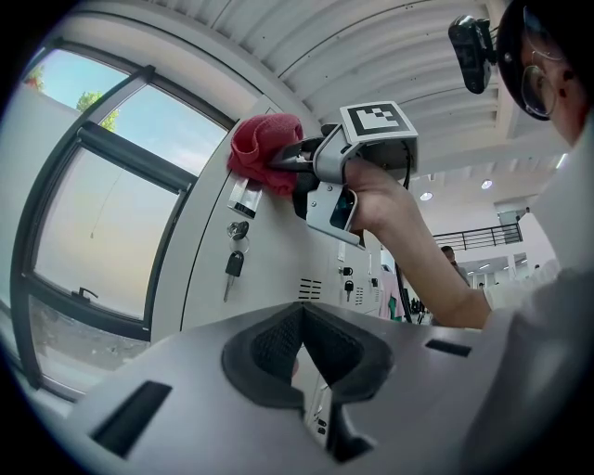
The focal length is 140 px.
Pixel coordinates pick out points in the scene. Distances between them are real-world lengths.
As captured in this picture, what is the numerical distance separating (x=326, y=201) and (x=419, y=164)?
0.117 m

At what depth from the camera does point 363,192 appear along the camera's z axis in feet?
0.425

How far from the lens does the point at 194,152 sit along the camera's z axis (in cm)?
72.0

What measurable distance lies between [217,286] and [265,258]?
78 mm

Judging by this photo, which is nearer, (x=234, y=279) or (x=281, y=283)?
(x=234, y=279)

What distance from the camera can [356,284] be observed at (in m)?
0.447

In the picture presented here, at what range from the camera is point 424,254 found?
12.4cm

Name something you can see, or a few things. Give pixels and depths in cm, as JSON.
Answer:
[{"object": "hanging key", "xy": [233, 264], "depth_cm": 13.5}]

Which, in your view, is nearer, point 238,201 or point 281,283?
point 238,201

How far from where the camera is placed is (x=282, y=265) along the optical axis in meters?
0.224

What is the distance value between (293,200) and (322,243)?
0.146m

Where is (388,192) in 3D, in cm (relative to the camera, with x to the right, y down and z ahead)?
(8.8, -4.3, 12.1)

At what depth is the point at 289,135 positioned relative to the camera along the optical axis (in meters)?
0.159

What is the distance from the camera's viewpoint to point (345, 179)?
0.123 m

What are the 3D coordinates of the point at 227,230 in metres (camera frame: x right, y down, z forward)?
(-0.089, -0.007, 0.165)

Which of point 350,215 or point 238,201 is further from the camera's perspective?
point 238,201

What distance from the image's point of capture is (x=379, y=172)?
0.395 feet

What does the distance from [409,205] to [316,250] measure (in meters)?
0.204
